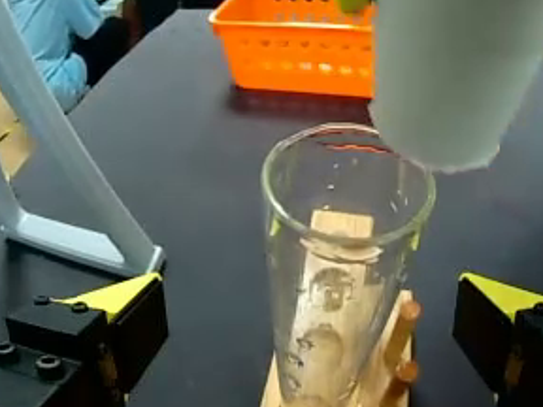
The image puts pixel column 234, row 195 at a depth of 33.6 centimeters.
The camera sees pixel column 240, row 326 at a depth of 25.5 centimeters.
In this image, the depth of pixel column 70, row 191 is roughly 35.2 centimeters.
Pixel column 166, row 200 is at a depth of 33.7 centimeters.
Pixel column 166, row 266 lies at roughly 29.2 centimeters from the camera.
